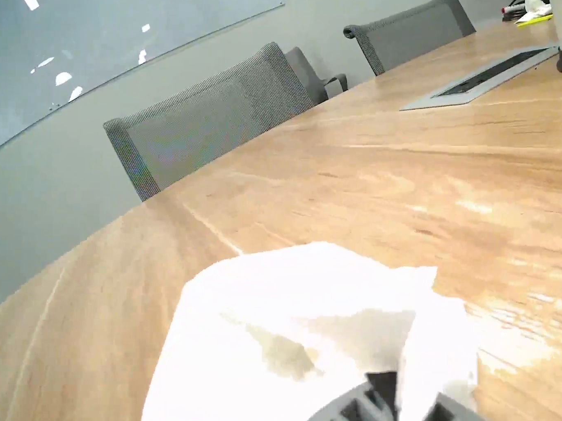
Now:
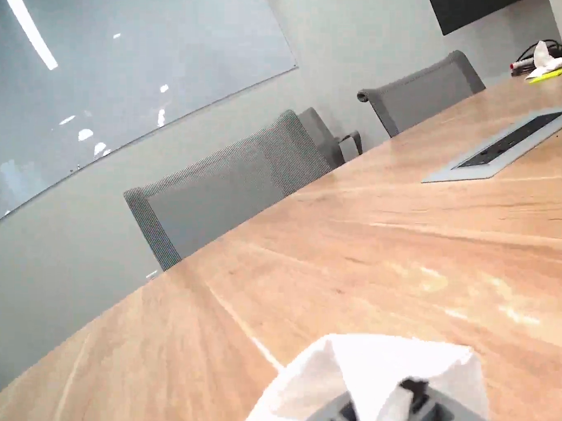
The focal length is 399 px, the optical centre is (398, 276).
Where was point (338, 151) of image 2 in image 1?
[323, 92]
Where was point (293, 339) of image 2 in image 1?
[265, 239]
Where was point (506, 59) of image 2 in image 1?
[498, 4]
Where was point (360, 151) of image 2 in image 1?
[345, 89]
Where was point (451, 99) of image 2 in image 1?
[440, 41]
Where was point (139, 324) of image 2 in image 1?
[118, 245]
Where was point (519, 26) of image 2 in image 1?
out of view
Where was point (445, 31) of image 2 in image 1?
out of view
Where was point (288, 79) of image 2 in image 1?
[274, 17]
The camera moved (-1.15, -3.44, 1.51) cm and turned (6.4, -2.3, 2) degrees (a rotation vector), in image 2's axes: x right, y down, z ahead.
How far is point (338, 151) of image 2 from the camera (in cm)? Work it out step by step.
Same point in image 1: (323, 92)
Lens distortion: small
Corrected for the turn = (323, 92) rotated by (-6.4, 2.3, -2) degrees = (337, 147)
Shift in y = 147 - 151 = -4 px, too small to triangulate
Estimated depth ~ 250.0 cm
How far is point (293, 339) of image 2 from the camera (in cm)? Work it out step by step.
Same point in image 1: (265, 239)
Lens distortion: small
Corrected for the turn = (265, 239) rotated by (-6.4, 2.3, -2) degrees = (283, 288)
Shift in y = 288 - 339 = -51 px
Pixels from centre = 288 - 276 = 12 px
Depth = (focal length * move down - pixels from centre * move ahead) / shift = (399 * (-3.44) - 12 * 1.51) / (-51) = (-1372.56 - 18.12) / (-51) = -1390.68 / (-51) = 27.3 cm
